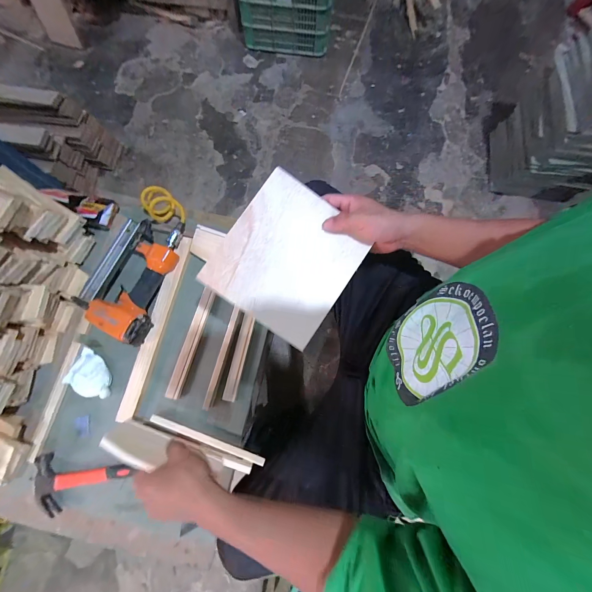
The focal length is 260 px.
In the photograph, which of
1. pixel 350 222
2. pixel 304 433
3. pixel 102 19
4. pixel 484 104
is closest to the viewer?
pixel 350 222

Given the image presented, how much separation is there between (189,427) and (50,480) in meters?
0.256

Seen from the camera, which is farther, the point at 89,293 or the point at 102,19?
the point at 102,19

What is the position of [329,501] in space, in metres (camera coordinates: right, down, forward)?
(0.056, 0.341, 0.431)

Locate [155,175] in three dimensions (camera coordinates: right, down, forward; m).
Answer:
(-0.653, -0.563, 1.209)

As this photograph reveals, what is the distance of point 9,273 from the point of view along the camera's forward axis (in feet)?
1.468

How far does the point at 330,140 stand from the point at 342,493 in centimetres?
130.3

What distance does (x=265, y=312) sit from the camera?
39.2 centimetres

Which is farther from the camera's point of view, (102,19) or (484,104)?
(102,19)

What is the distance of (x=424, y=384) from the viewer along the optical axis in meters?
0.309

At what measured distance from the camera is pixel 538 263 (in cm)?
22.3

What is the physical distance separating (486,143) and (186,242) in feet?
4.478

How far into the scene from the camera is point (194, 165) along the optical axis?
1.205 m

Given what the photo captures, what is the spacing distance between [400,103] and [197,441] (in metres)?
1.556

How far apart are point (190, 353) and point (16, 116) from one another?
111.5 centimetres

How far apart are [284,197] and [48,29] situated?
2.124m

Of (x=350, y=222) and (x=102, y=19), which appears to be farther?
(x=102, y=19)

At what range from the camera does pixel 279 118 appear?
4.049 ft

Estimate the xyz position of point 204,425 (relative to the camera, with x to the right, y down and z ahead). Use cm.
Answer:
(-17.6, 24.9, 49.9)

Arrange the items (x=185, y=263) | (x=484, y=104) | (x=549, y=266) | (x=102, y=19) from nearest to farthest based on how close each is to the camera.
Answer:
(x=549, y=266) → (x=185, y=263) → (x=484, y=104) → (x=102, y=19)

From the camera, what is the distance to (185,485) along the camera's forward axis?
1.103 ft

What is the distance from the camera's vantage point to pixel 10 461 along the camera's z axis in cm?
44.1

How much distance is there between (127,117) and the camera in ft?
4.173
